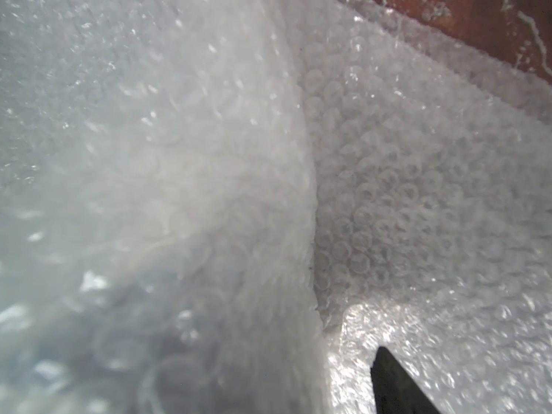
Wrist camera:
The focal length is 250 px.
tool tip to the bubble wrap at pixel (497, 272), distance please 10.2 centimetres
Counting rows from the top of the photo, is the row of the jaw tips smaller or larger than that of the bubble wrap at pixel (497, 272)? larger
